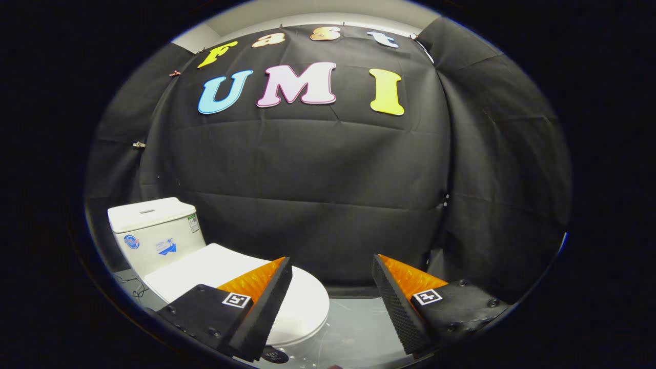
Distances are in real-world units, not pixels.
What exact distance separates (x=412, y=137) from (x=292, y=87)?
0.611 meters

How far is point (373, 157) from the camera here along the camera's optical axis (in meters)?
0.674

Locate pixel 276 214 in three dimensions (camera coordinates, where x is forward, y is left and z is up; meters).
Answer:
(0.682, 0.239, -0.115)

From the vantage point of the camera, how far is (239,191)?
0.661 metres

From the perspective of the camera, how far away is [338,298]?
0.666 meters

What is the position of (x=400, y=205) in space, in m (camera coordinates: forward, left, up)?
(0.701, -0.299, -0.071)

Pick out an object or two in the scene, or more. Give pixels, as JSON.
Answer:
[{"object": "lid", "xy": [220, 269]}, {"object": "floor", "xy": [353, 328]}]

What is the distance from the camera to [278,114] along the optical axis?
63.9 centimetres

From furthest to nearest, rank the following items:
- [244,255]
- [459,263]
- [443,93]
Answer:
[443,93], [459,263], [244,255]

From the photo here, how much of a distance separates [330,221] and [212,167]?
24.57 inches

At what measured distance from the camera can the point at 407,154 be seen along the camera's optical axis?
676 mm

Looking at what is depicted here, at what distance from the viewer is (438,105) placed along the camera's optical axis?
63.2cm

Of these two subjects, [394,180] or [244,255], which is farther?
[394,180]

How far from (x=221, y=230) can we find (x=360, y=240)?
2.192ft

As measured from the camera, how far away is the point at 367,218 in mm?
703

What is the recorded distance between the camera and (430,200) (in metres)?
0.702

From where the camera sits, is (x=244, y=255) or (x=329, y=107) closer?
(x=244, y=255)

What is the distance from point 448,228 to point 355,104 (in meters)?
0.795
